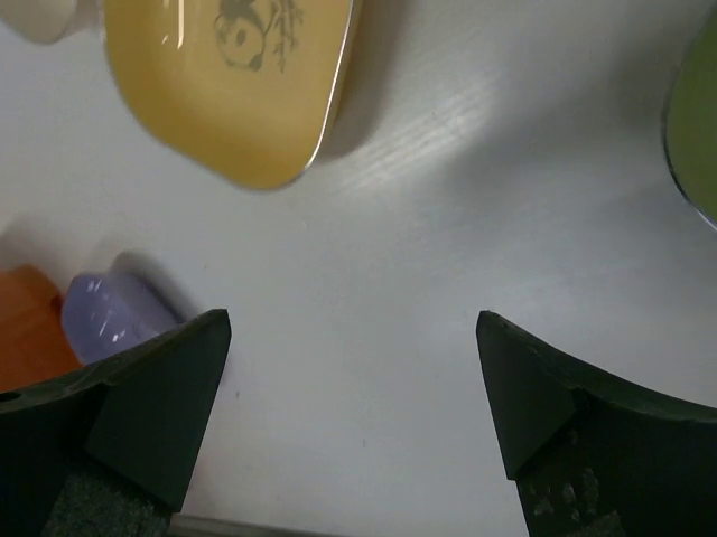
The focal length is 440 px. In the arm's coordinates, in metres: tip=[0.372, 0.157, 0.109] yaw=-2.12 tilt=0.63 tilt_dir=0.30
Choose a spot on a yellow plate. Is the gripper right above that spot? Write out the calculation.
Yellow plate: pixel (231, 84)
Where the gripper would land: (450, 226)
Error right in the image ≈ -0.135 m
Error up in the image ≈ 0.064 m
Image right, in the arm's axes = (cos(yaw), sin(yaw)) = (cos(-2.12), sin(-2.12)) = (-0.522, -0.853)
Image up, in the arm's axes = (-sin(yaw), cos(yaw)) = (0.853, -0.522)
Move = error right * image right + error up * image up = -0.135 * (-0.522, -0.853) + 0.064 * (0.853, -0.522) = (0.125, 0.082) m
New position = tip + move = (0.372, 0.157) + (0.125, 0.082) = (0.497, 0.239) m
Length of the move = sqrt(0.125^2 + 0.082^2) = 0.149 m
Lined up (within 0.02 m)? 0.149 >= 0.02, so no
